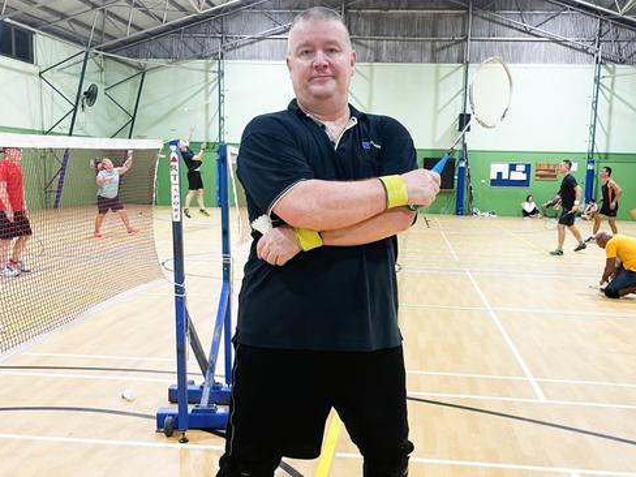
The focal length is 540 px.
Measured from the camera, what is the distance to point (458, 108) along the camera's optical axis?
23.4m

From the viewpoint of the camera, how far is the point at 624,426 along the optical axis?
4.03 m

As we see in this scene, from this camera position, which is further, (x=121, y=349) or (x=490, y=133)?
(x=490, y=133)

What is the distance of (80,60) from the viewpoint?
22397mm

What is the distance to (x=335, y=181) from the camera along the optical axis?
176 centimetres

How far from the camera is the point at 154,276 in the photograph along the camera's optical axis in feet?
22.6

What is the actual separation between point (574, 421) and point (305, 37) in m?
3.70

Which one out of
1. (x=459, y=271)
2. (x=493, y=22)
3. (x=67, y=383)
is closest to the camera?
(x=67, y=383)

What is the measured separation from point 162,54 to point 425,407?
957 inches

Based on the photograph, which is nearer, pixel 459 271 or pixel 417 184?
pixel 417 184

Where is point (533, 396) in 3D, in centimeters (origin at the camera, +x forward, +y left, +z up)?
(456, -185, -136)

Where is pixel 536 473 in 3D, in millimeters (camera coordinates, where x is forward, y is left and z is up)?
(3370, -1384, -1490)

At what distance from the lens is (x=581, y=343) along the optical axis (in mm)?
6072

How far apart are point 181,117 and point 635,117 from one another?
19913 mm

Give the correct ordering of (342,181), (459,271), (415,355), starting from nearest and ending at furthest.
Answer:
(342,181), (415,355), (459,271)

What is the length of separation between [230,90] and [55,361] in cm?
2081

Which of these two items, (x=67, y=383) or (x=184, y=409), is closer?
(x=184, y=409)

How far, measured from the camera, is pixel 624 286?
8220 millimetres

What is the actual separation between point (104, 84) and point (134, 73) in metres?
1.43

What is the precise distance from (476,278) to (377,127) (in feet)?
27.5

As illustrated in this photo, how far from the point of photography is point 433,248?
13572 mm

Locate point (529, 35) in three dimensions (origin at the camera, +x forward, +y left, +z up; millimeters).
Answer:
(22825, -9088, 8695)

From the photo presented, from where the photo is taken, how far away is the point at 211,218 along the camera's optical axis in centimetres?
2016
